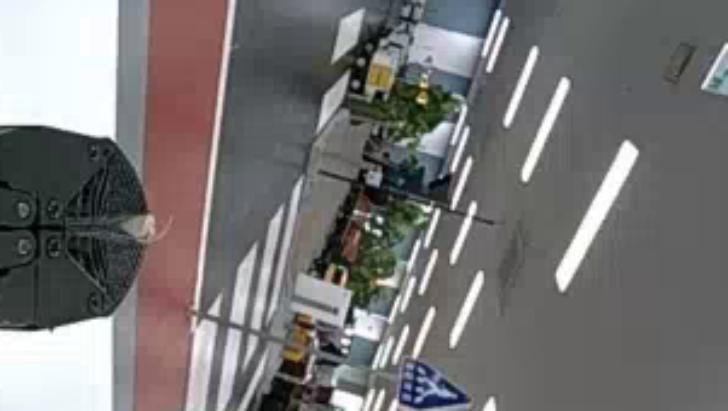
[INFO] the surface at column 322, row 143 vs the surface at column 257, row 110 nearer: The surface at column 257, row 110.
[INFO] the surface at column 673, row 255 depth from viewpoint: 10 feet.
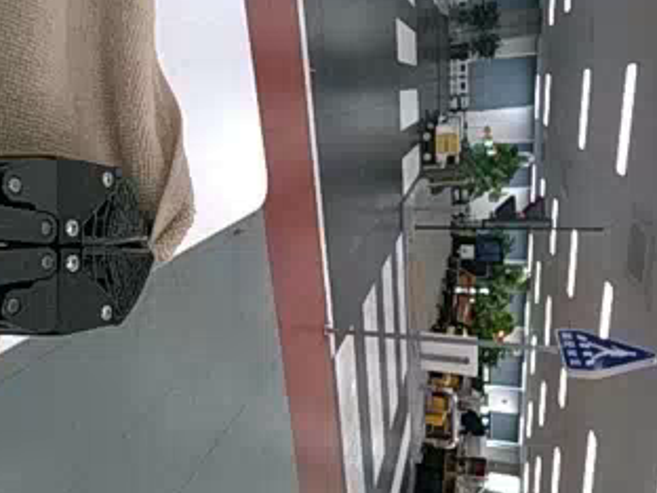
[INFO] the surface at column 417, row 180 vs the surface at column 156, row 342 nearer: The surface at column 156, row 342.
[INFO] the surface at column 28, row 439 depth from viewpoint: 4 feet.
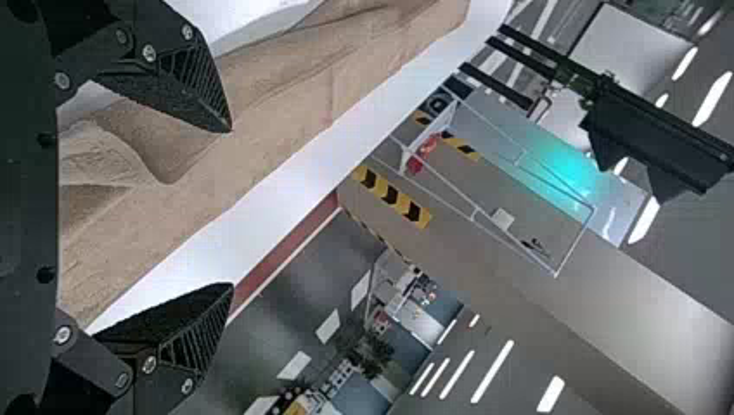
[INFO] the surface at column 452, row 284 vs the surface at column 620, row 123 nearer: The surface at column 620, row 123.
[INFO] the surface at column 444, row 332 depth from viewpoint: 48 feet.
